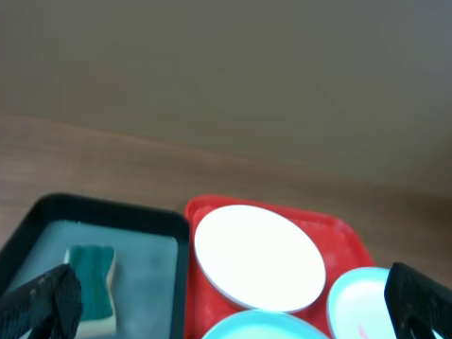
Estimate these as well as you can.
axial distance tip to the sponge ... 17.9 cm
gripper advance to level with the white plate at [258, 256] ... 26.7 cm
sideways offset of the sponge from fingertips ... Left by 15.1 cm
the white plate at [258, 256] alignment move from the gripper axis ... Right by 3.6 cm and down by 22.6 cm
